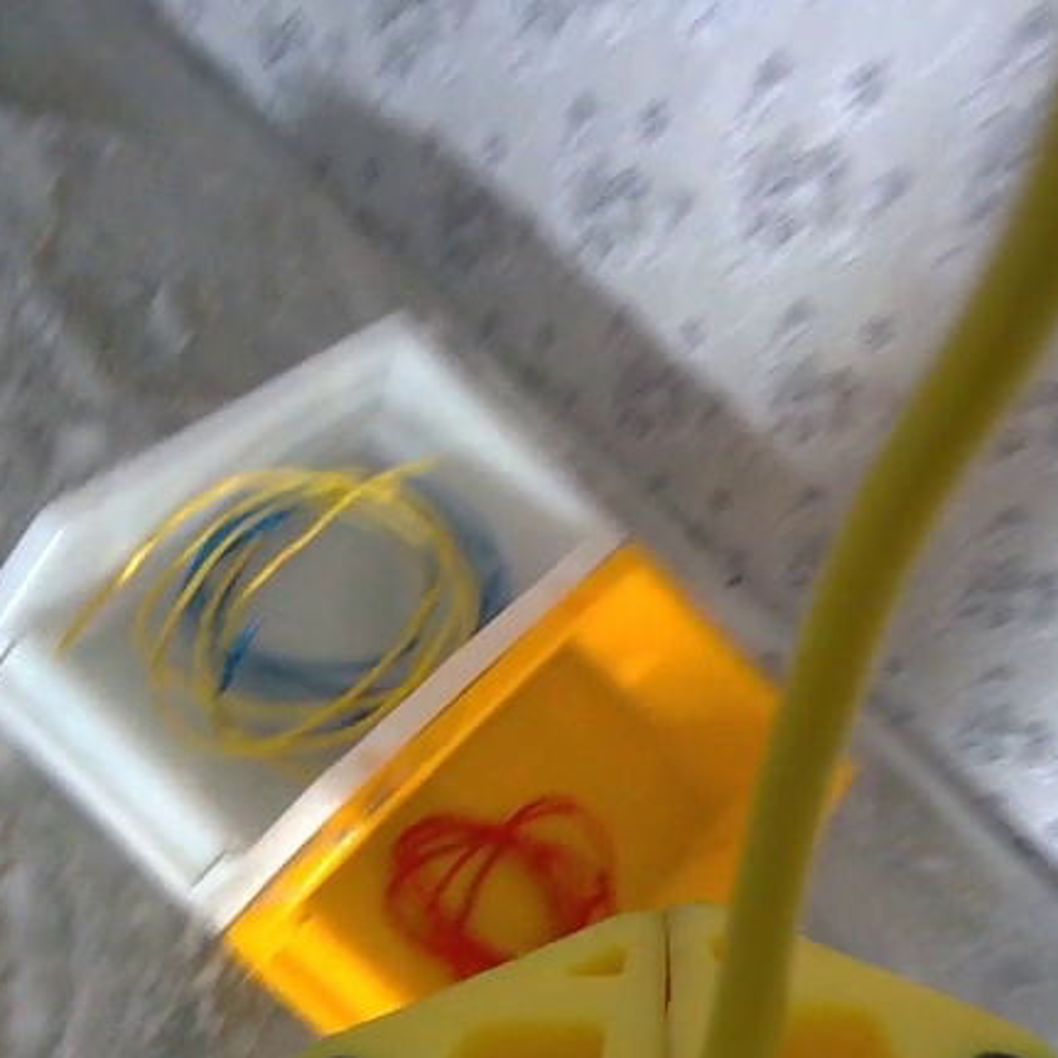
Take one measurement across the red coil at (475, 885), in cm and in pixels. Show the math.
Real size ≈ 8.4 cm
Endpoints: (391, 922), (602, 830)
Size in pixels = sqrt((602 - 391)^2 + (922 - 830)^2) = 230 px
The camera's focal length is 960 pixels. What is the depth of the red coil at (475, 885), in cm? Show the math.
Depth = focal length * real size / size in pixels = 960 * 8.4 / 230 = 35.1 cm
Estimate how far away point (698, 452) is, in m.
0.453
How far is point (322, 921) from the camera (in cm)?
29.0
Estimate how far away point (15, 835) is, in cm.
30.5
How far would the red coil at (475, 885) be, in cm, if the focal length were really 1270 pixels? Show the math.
Depth = focal length * real size / size in pixels = 1270 * 8.4 / 230 = 46.4 cm
